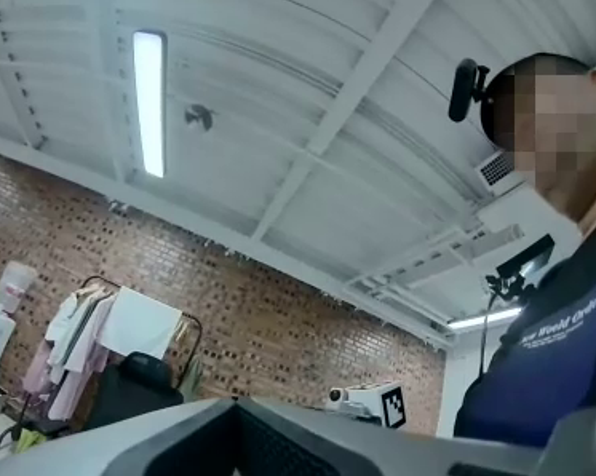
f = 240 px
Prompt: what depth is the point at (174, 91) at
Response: The camera is 65.2 in from the point at (174, 91).

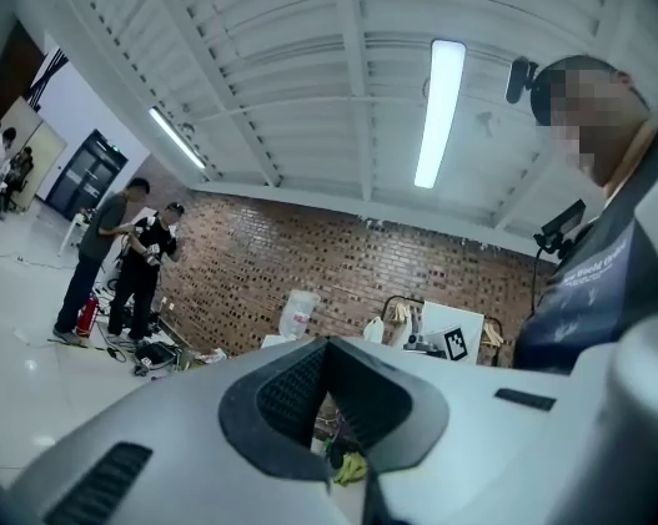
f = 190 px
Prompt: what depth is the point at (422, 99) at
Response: The camera is 44.2 in from the point at (422, 99).

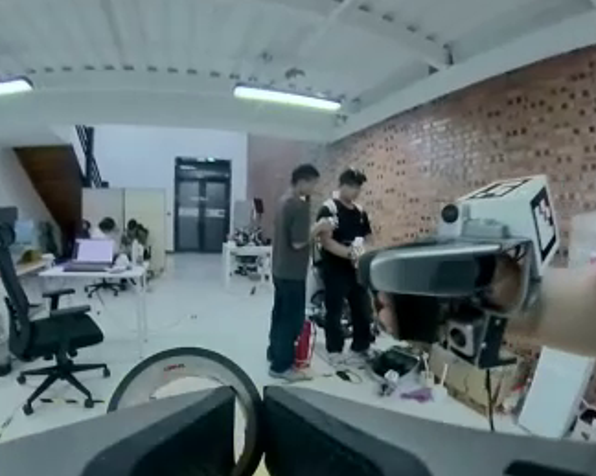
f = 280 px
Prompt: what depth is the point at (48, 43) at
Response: The camera is 68.1 in from the point at (48, 43).

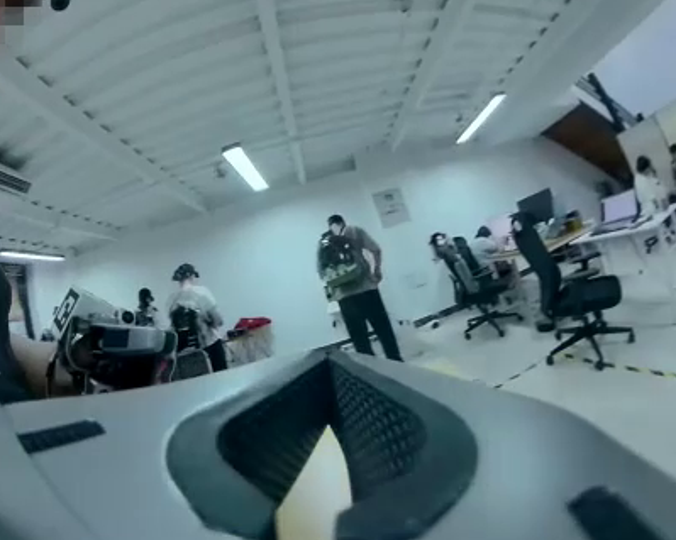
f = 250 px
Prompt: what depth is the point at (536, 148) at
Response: The camera is 166.9 in from the point at (536, 148).

